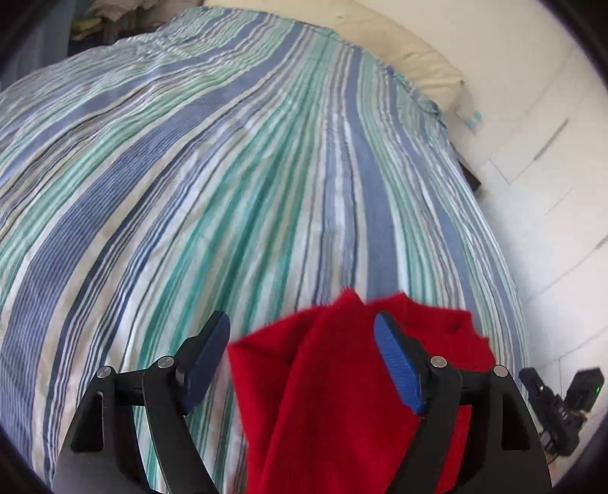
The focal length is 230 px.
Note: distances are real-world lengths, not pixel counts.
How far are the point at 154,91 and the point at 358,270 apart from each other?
1.547 feet

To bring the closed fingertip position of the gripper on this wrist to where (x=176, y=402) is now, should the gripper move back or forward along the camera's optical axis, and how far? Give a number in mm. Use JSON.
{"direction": "back", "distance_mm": 78}

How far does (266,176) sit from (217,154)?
0.07 m

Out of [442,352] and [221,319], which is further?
[442,352]

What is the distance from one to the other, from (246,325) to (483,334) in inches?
15.49

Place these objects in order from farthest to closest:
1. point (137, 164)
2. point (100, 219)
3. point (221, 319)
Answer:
point (137, 164)
point (100, 219)
point (221, 319)

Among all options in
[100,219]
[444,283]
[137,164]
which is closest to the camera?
[100,219]

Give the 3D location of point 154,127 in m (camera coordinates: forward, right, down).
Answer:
(0.247, -0.204, -0.173)

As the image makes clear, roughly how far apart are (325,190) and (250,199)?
0.362 feet

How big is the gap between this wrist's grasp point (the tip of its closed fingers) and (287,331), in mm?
47

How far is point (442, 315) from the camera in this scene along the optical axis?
9.86 inches

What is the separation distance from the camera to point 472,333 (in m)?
0.26

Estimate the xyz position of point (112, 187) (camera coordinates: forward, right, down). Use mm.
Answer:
(178, -196, -67)

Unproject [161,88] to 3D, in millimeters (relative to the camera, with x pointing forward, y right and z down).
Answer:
(310, -270, -317)

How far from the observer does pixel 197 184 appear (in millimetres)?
225

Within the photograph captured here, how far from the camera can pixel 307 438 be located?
0.12 meters

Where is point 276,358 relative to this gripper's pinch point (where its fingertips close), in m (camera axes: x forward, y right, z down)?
(0.024, -0.017, 0.042)

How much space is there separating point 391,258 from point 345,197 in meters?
0.10

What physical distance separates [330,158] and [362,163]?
78 millimetres

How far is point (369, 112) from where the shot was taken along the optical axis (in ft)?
2.29

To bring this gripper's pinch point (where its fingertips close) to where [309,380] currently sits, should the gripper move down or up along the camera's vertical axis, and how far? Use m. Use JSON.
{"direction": "down", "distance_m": 0.058}

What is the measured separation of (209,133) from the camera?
0.932 feet

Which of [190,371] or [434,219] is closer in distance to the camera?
[190,371]

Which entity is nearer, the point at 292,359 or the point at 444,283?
the point at 292,359

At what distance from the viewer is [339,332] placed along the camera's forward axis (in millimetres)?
181

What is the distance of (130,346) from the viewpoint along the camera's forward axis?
4.90 inches

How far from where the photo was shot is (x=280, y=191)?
0.879 ft
